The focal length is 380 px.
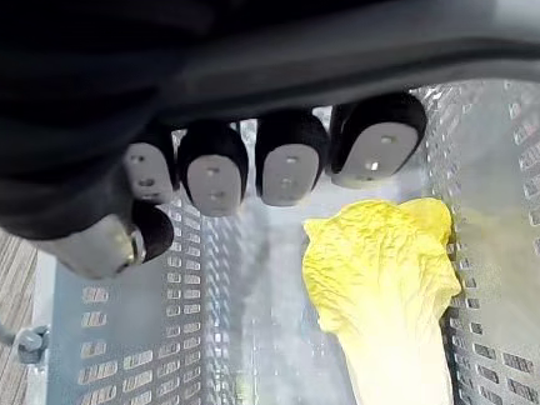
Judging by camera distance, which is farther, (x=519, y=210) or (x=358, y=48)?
(x=519, y=210)

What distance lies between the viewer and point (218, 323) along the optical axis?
34.9cm

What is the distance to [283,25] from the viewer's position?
0.063m

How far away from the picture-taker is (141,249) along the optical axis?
0.332 feet

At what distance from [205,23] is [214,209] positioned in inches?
2.07

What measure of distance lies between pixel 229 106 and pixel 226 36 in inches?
0.53

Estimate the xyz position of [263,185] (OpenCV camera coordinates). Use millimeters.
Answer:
(-2, -4, 97)

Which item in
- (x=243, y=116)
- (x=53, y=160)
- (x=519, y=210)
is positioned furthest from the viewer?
(x=519, y=210)

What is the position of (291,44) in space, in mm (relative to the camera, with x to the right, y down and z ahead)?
(3, -26, 64)

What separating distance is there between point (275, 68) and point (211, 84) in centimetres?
1.1

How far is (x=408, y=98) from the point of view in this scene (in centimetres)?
8.4

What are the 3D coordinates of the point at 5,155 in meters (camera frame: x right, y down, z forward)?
(-0.039, -0.007, 0.052)

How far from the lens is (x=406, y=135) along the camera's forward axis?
0.285ft

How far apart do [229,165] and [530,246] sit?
0.145 meters

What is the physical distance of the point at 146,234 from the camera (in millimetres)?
103

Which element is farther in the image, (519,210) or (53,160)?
(519,210)

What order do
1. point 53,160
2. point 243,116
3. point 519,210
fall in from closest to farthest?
point 53,160 < point 243,116 < point 519,210

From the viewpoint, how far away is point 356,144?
0.090m

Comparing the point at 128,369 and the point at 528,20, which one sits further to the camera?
the point at 128,369

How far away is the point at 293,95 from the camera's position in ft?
0.237

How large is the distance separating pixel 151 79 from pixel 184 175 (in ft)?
0.104

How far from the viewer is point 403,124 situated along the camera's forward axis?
0.084m
